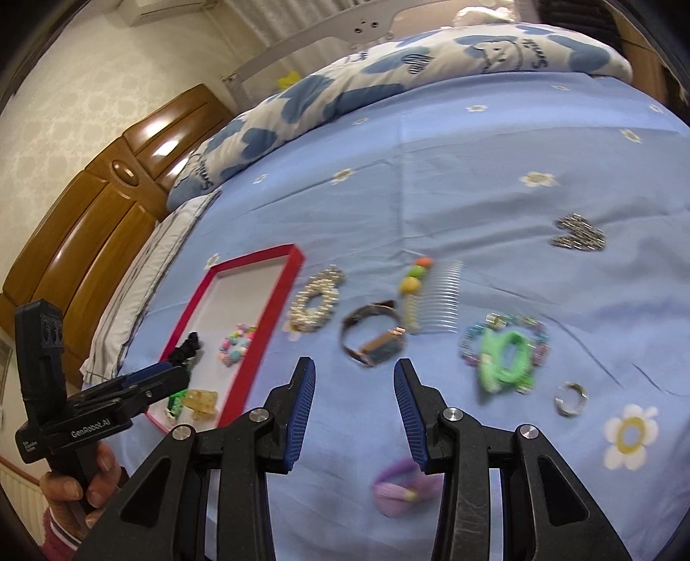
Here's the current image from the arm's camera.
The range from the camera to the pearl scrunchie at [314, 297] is 306 millimeters.
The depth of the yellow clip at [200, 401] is 243 millimeters.
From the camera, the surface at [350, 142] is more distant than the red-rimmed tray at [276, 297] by 243 millimeters.
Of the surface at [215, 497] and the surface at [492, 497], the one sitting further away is the surface at [215, 497].
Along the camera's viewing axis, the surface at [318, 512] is 152 millimeters out.
